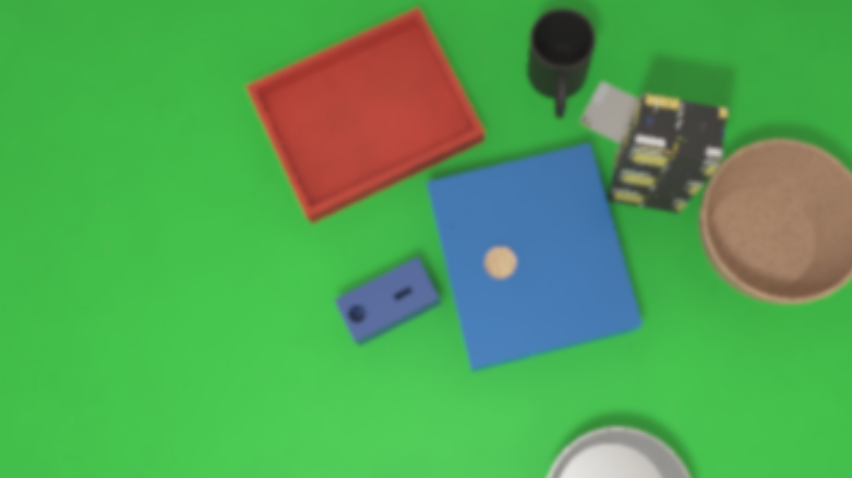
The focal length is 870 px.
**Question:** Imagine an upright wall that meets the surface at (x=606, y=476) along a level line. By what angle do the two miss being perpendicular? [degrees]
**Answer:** 0 deg

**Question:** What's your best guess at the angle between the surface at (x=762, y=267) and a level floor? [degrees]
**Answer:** 0 deg

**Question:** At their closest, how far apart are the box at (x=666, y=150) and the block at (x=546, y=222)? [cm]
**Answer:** 1.0 cm

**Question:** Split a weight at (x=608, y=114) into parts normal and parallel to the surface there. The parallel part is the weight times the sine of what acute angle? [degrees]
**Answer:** 0 deg

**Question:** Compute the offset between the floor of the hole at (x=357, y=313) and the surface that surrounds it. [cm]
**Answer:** 3.1 cm

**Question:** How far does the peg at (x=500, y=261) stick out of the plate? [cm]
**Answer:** 0.9 cm

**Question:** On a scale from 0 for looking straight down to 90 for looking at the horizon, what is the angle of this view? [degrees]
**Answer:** 13 deg

